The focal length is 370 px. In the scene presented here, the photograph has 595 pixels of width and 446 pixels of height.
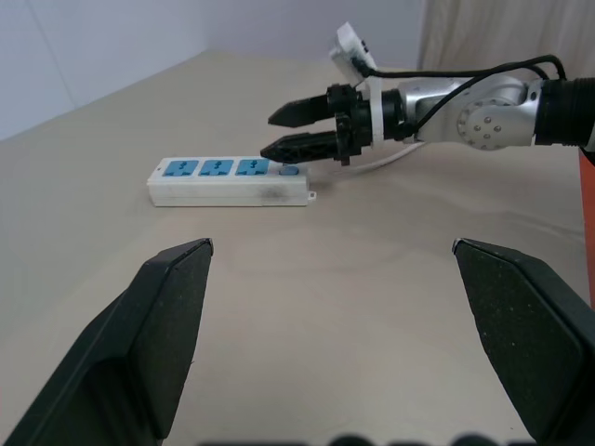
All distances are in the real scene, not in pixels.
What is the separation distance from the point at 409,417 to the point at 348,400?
0.126ft

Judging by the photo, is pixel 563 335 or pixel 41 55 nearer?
pixel 563 335

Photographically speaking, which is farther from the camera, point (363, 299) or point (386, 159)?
point (386, 159)

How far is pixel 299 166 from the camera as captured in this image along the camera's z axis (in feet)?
1.296

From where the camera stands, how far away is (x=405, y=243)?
34.2 cm

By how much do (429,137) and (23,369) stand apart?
0.385 m

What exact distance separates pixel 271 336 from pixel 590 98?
312 mm

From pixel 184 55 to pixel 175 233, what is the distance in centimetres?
64.7

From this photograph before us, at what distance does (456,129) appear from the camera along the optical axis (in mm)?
334

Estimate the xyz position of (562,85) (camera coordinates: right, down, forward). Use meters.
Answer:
(0.218, -0.114, 0.297)

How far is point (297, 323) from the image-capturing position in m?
0.280

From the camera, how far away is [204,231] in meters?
0.373

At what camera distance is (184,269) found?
0.083m

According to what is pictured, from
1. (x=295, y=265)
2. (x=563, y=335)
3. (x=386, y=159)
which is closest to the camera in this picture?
(x=563, y=335)

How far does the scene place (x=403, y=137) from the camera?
351 mm

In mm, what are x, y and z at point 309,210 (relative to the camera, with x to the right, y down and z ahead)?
(12, -15, 390)

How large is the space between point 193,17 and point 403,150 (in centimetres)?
66.2

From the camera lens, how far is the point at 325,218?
0.377m

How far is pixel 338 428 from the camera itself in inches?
8.68

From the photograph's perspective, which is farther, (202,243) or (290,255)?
(290,255)

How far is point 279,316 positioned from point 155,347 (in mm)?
226

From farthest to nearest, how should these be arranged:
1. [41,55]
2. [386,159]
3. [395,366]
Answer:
1. [41,55]
2. [386,159]
3. [395,366]

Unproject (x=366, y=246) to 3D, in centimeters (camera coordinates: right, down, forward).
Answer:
(6.5, 2.1, 34.3)
